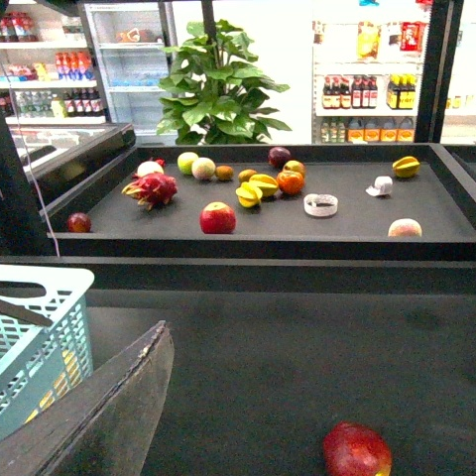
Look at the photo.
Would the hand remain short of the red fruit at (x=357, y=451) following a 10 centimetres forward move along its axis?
Yes
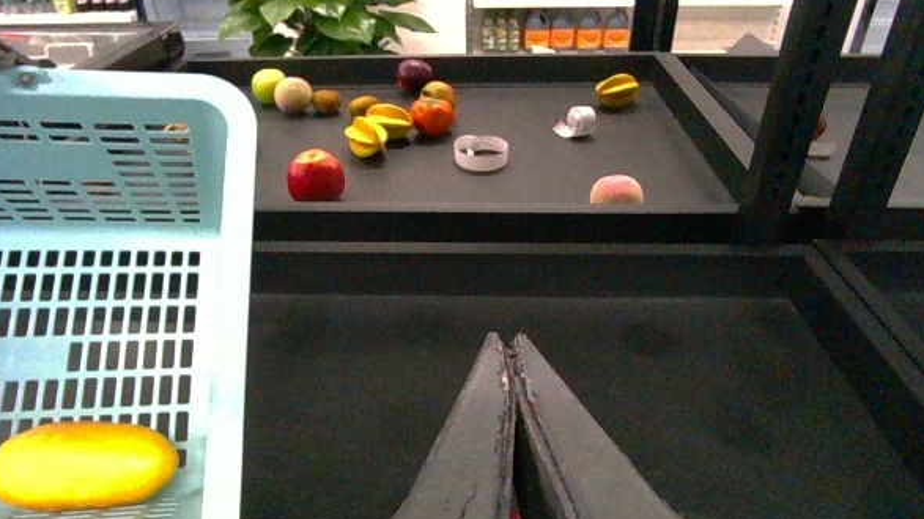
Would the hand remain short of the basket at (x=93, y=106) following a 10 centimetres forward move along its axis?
Yes
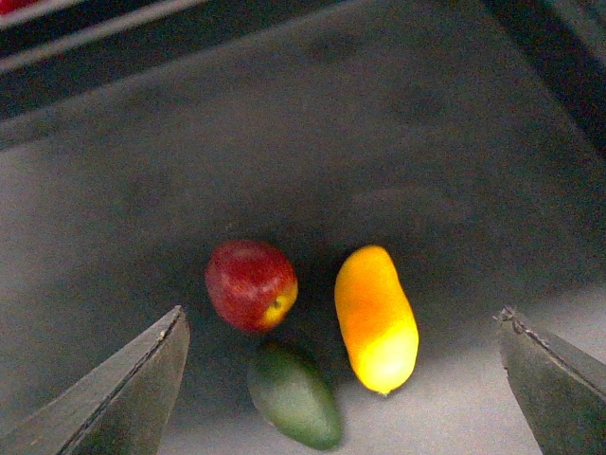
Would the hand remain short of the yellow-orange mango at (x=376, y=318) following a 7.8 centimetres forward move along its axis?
Yes
